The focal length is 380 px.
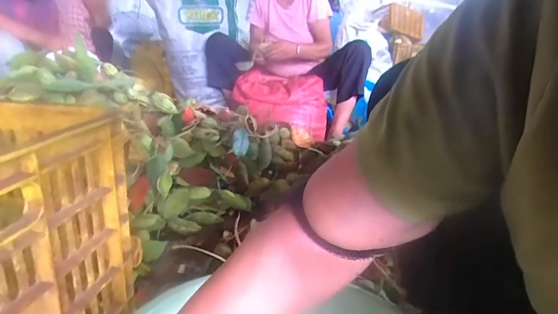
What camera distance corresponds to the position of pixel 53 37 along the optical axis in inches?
52.84

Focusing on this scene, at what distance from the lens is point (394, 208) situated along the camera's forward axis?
0.754 feet

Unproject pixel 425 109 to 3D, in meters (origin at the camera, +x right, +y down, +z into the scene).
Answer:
(0.075, -0.024, 0.194)

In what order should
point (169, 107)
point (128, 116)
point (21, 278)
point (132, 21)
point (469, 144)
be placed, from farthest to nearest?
point (132, 21)
point (169, 107)
point (128, 116)
point (21, 278)
point (469, 144)

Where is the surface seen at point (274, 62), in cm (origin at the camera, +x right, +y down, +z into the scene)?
(-2.0, -37.9, 152.3)

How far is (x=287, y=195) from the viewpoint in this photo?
0.99 meters

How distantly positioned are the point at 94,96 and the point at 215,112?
325mm

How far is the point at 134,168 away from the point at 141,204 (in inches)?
3.93

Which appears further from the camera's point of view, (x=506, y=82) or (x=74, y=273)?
(x=74, y=273)

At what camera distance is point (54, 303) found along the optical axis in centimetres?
35.7

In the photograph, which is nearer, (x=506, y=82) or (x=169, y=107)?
(x=506, y=82)

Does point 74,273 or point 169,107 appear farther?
point 169,107

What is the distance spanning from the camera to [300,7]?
1.46 metres

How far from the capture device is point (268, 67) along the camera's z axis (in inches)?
60.92

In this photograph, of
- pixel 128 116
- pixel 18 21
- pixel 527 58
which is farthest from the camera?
pixel 18 21

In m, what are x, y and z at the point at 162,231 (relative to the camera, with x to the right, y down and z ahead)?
(-0.253, 0.162, 0.826)

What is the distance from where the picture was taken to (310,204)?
255 millimetres

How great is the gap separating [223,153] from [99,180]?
0.51 meters

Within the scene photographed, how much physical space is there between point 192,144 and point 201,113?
141mm

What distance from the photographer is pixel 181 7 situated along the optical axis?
5.066 ft

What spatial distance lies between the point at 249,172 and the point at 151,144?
262mm

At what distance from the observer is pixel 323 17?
5.122 ft

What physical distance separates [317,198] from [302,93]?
1189mm
